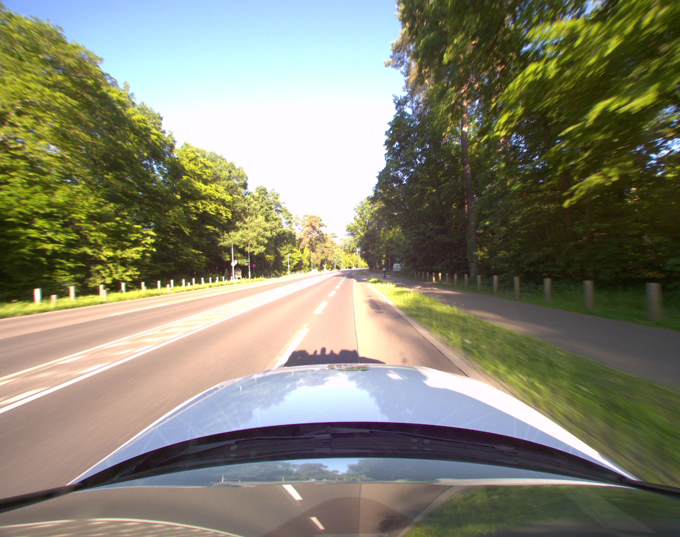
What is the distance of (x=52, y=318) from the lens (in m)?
8.56

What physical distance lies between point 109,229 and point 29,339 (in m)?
15.4

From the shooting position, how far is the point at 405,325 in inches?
265

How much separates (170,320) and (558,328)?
10.6 metres

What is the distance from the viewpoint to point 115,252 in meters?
18.4

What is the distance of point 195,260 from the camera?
2945 cm

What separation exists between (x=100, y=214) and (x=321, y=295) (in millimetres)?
16223

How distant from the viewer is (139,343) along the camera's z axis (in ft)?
18.0

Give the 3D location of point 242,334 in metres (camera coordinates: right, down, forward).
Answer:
(-2.43, 1.58, 6.06)

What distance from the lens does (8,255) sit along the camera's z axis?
46.1 feet

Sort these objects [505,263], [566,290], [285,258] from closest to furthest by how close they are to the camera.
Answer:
[566,290]
[505,263]
[285,258]

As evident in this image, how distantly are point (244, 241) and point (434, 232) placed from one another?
24971mm

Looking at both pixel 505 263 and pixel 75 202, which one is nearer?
pixel 505 263

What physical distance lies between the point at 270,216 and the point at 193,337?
55.5 meters

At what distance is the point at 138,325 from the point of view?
729cm

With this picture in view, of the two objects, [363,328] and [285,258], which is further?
[285,258]

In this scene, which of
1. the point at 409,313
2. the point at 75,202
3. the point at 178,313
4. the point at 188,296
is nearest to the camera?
the point at 409,313

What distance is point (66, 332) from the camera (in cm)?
645

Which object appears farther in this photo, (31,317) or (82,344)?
(31,317)

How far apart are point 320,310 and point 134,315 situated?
6.54 meters

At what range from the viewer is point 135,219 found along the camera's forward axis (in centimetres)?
2124

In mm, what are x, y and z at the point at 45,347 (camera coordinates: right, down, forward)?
(-6220, 1647, 5289)

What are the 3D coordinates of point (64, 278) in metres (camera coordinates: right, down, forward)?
(-17.06, 0.71, 15.50)
